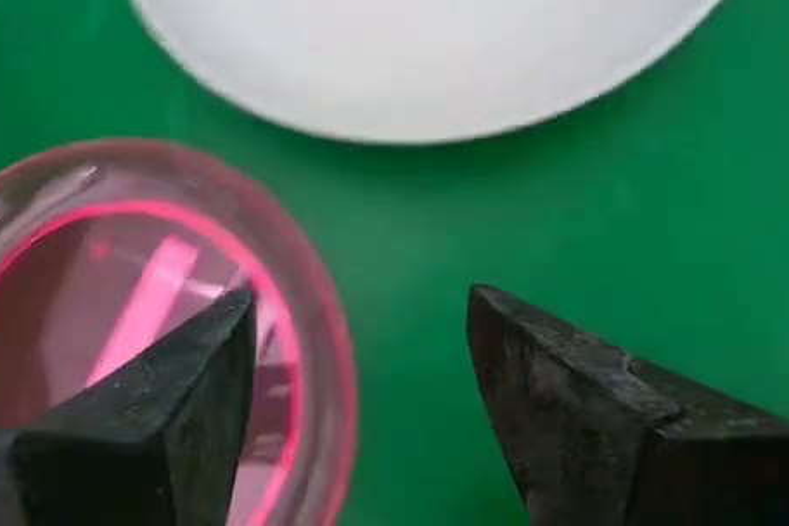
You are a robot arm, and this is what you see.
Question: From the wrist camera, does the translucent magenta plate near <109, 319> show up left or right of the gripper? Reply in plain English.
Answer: To bring the tool in line with the translucent magenta plate near <109, 319>, nudge it left.

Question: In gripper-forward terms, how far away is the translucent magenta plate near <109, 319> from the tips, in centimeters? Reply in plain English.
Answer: Measured along the approach axis, the fingertips are short of the translucent magenta plate near <109, 319> by 6.6 cm.

